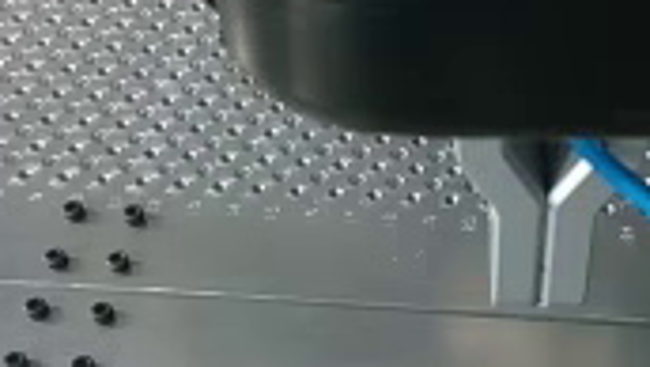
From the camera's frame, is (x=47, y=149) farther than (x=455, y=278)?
Yes

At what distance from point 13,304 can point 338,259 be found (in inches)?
6.00

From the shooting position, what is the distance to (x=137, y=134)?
24.75 inches

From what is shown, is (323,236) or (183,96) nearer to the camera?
(323,236)

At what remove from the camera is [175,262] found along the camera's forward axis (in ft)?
1.861

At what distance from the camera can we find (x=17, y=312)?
55.3cm

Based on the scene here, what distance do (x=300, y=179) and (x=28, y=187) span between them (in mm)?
138

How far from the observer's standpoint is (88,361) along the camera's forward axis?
1.731ft

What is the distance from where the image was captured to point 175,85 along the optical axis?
2.142ft

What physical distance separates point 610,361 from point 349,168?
173 millimetres

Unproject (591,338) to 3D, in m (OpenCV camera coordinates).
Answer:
(0.123, 0.072, 0.520)

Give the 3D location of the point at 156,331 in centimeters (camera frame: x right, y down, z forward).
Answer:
(-7.7, 6.8, 54.1)

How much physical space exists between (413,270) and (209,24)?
218 millimetres

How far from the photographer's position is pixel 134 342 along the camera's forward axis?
53.7cm

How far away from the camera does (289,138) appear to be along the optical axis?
0.620 m

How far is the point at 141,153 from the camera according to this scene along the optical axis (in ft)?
2.032

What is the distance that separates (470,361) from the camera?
51.6 centimetres

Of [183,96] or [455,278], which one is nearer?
[455,278]

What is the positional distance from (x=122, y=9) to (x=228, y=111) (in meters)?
0.111

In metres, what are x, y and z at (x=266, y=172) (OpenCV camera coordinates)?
(-0.030, -0.006, 0.604)

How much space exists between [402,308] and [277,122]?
5.58 inches
